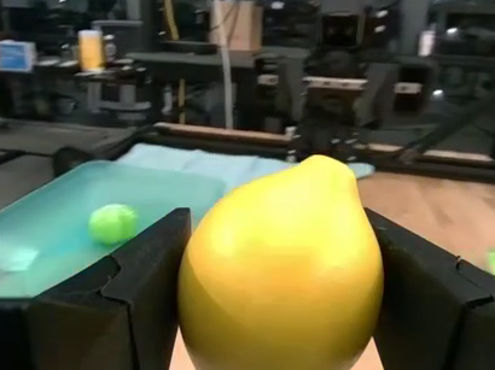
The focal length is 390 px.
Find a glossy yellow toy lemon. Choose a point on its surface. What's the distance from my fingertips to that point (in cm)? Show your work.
Where the fingertips would meet: at (273, 226), depth: about 11.0 cm
Glossy yellow toy lemon: at (281, 265), depth: about 7.0 cm
Forward = object depth - fingertip depth = 7.0 - 11.0 = -4.0 cm
Right of the fingertips: about -0.2 cm
Down from the fingertips: about 0.0 cm
Total distance = sqrt(forward^2 + right^2 + down^2) = sqrt((-4.0)^2 + (-0.2)^2 + 0.0^2) = 4.0 cm
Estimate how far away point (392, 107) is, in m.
0.41
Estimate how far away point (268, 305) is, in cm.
6.9
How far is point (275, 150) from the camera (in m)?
0.75
